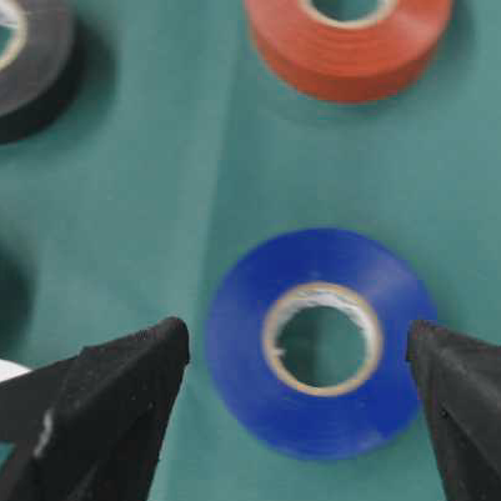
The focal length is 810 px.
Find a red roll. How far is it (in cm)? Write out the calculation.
Position in the image: (349, 56)
Opposite edges: (259, 51), (432, 51)
Apparent size = 432 - 259 = 173 px
True size ≈ 6.3 cm
Distance = focal length · true size / apparent size = 810 · 6.3 / 173 = 29.5 cm
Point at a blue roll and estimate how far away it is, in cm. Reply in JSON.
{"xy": [320, 400], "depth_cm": 25.2}
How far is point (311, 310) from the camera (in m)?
0.279
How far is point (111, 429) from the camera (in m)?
0.113
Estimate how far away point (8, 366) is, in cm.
25.3
